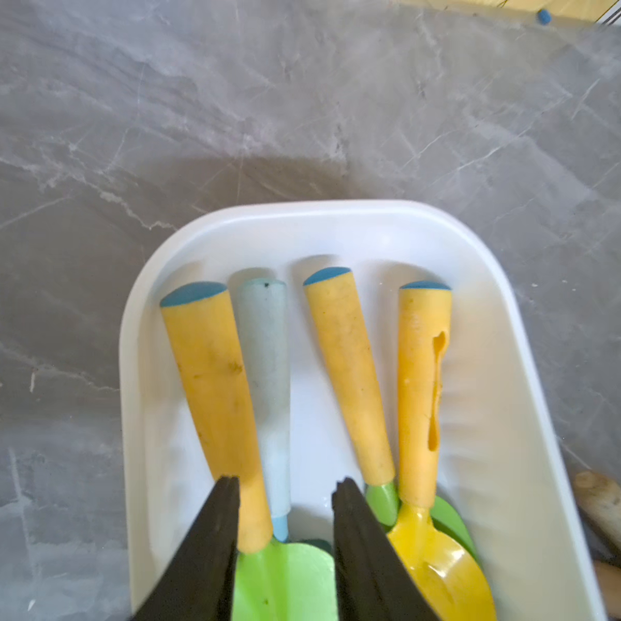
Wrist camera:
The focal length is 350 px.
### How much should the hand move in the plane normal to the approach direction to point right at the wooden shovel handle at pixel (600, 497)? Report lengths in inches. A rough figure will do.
7 inches to the right; 4 inches down

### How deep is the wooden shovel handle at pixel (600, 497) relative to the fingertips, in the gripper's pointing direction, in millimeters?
63 millimeters

